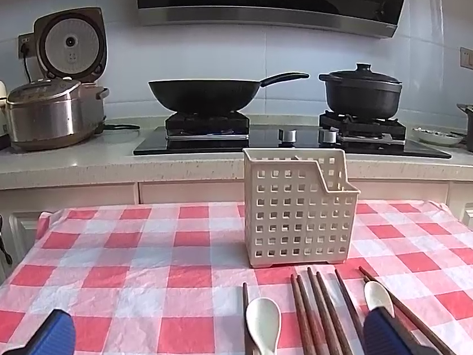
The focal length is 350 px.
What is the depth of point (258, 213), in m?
0.44
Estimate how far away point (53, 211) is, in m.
0.70
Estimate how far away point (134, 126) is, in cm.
113.7
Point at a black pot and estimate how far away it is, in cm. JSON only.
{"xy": [363, 94], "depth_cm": 84.9}
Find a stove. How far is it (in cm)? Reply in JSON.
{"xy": [185, 135], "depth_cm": 87.0}
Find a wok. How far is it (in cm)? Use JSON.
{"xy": [207, 97], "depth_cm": 83.3}
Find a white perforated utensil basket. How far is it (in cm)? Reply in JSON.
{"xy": [301, 198], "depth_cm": 43.5}
